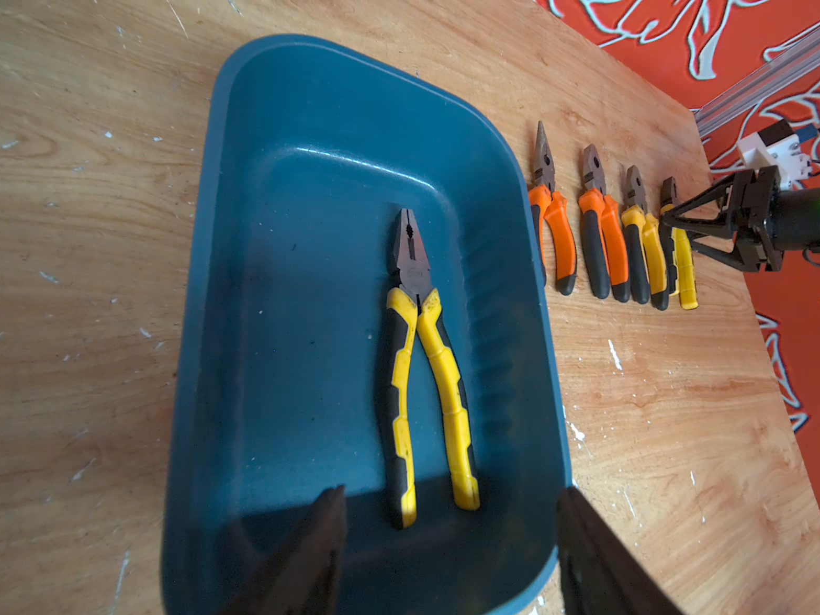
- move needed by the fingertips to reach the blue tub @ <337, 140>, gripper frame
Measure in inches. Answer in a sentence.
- Shift 2.6 inches to the left, 2.9 inches up and 6.9 inches forward.
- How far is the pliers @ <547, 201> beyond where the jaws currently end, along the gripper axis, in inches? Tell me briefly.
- Close to 9.9 inches.
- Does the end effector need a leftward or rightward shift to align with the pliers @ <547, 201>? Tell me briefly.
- Going by the photo, right.
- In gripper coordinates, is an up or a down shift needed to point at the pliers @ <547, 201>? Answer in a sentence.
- In the end effector's frame, pointing straight at the pliers @ <547, 201> requires the gripper to move up.
